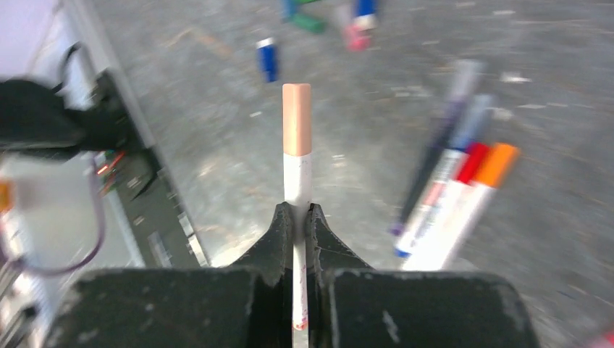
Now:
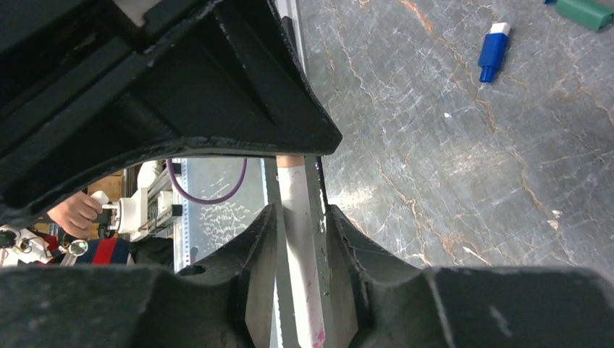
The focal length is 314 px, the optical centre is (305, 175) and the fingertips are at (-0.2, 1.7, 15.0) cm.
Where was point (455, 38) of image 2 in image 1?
[245, 56]
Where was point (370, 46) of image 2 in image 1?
[189, 77]
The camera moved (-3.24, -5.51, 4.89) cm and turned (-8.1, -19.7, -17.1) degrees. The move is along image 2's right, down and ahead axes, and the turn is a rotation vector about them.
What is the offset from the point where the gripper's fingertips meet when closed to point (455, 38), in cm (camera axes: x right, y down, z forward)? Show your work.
Match in image 1: (245, 56)
Lens distortion: small
Corrected for the turn = (245, 56) rotated by (8.1, 19.7, 17.1) degrees = (400, 3)
Shift in x = 400 - 455 = -55 px
Pixels from centre = 400 - 305 = 95 px
Depth = (focal length * move right - pixels from centre * move ahead) / shift = (314 * (-3.24) - 95 * 4.89) / (-55) = (-1017.36 - 464.55) / (-55) = -1481.91 / (-55) = 26.9 cm
Right of the camera ≈ 13.0 cm
Down from the camera ≈ -11.8 cm
Offset = (right, down, depth) - fingertips = (13.0, -11.8, 26.9) - (-0.2, 1.7, 15.0) = (13.2, -13.5, 11.9) cm
Between the fingers? no
